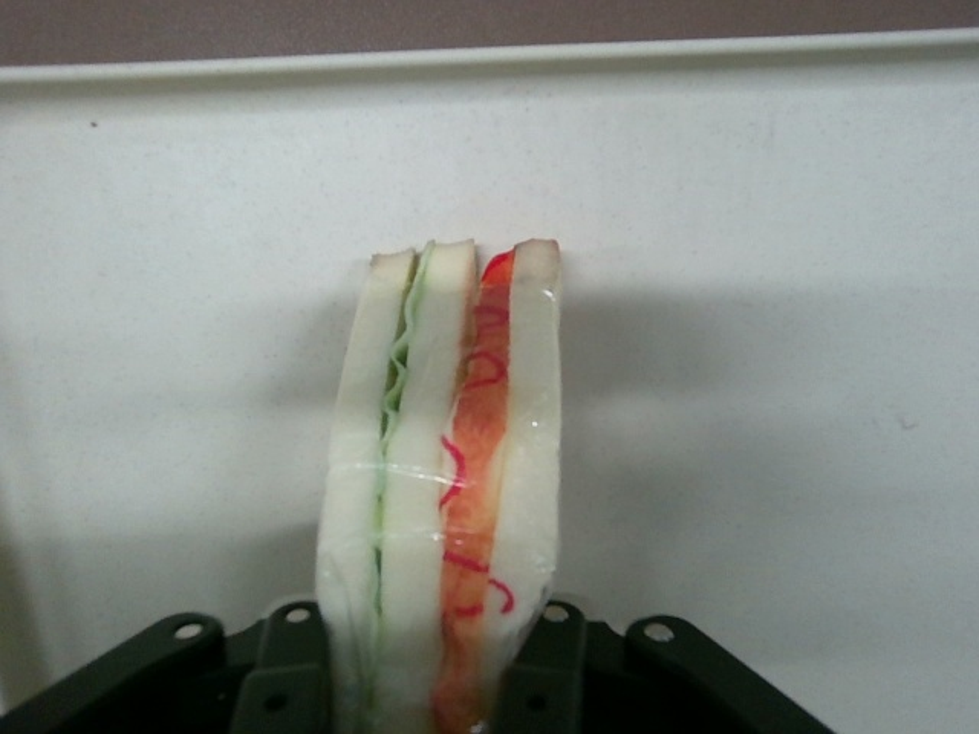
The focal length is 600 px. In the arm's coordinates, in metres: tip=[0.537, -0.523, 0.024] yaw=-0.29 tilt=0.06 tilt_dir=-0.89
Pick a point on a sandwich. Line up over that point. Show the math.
Sandwich: at (453, 491)
Spot straight below the gripper: (450, 534)
Error right in the image ≈ 0.002 m
Error up in the image ≈ 0.039 m
Image right, in the arm's axes = (cos(yaw), sin(yaw)) = (cos(-0.29), sin(-0.29)) = (0.958, -0.286)
Image up, in the arm's axes = (-sin(yaw), cos(yaw)) = (0.286, 0.958)
Move = error right × image right + error up × image up = 0.002 × (0.958, -0.286) + 0.039 × (0.286, 0.958) = (0.013, 0.037) m
Goal = tip + move = (0.537, -0.523) + (0.013, 0.037) = (0.550, -0.486) m
Distance to move = √(0.013² + 0.037²) = 0.039 m
Lined up to begin with (within 0.02 m)? 0.039 ≥ 0.02, so no
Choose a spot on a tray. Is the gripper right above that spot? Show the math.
Tray: at (736, 230)
Spot straight below the gripper: (450, 534)
Error right in the image ≈ 0.083 m
Error up in the image ≈ 0.089 m
Image right, in the arm's axes = (cos(yaw), sin(yaw)) = (cos(-0.29), sin(-0.29)) = (0.958, -0.286)
Image up, in the arm's axes = (-sin(yaw), cos(yaw)) = (0.286, 0.958)
Move = error right × image right + error up × image up = 0.083 × (0.958, -0.286) + 0.089 × (0.286, 0.958) = (0.105, 0.062) m
Goal = tip + move = (0.537, -0.523) + (0.105, 0.062) = (0.642, -0.461) m
Distance to move = √(0.105² + 0.062²) = 0.122 m
Lined up (within 0.02 m)? 0.122 ≥ 0.02, so no
